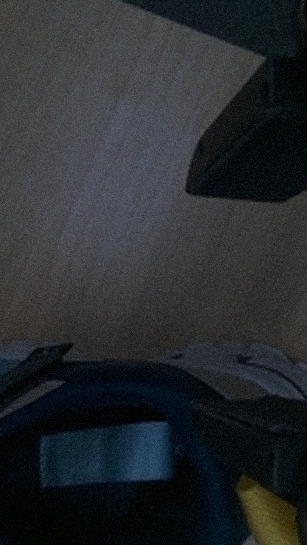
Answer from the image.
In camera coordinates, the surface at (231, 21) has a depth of 92.2 cm.
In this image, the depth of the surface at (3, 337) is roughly 25.6 cm.
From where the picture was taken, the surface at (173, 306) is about 23.4 cm away.
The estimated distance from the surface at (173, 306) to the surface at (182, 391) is 9.0 cm.
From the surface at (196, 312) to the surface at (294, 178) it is 13.9 cm.
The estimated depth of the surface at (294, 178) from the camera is 9.7 cm.
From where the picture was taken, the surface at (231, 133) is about 8.6 cm away.
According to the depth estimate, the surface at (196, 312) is 23.0 cm from the camera.
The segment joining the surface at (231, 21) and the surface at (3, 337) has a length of 84.7 cm.
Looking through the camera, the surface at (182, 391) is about 14.6 cm away.
